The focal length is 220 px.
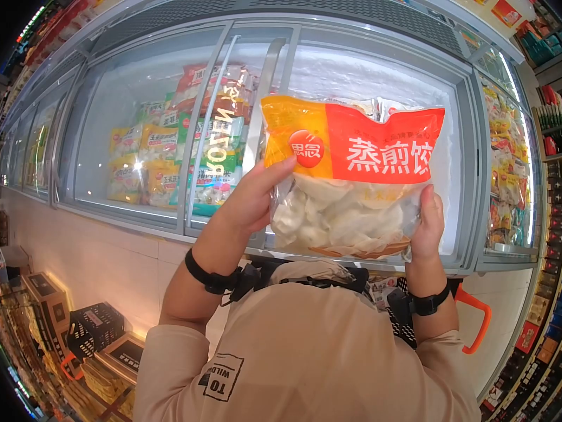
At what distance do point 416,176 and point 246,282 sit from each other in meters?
0.288

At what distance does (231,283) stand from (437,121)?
36.8 cm

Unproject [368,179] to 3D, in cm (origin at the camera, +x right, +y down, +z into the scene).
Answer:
(9.0, -3.3, 21.1)

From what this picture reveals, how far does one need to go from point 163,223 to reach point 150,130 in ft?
1.584

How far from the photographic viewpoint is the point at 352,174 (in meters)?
0.216

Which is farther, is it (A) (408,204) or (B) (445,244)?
(B) (445,244)

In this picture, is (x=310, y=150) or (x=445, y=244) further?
(x=445, y=244)

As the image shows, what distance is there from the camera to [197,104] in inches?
18.61

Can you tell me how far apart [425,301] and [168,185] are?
0.964m

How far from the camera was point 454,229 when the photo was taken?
526 mm

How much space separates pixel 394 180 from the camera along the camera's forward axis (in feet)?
0.674

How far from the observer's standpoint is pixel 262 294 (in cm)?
31.9

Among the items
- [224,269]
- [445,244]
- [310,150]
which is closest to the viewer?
[310,150]

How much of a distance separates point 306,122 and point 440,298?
1.078 feet

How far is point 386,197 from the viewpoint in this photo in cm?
21.9

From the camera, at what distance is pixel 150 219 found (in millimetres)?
529

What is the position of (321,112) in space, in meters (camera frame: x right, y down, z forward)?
(0.044, -0.113, 0.226)

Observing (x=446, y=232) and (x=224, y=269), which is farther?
(x=446, y=232)

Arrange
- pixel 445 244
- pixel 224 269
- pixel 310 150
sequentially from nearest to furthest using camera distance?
1. pixel 310 150
2. pixel 224 269
3. pixel 445 244

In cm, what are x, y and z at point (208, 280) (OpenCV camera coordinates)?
(-10.9, 10.1, 29.7)

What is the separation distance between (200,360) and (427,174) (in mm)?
363

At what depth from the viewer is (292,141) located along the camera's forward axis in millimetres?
236

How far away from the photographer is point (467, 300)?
1.796ft
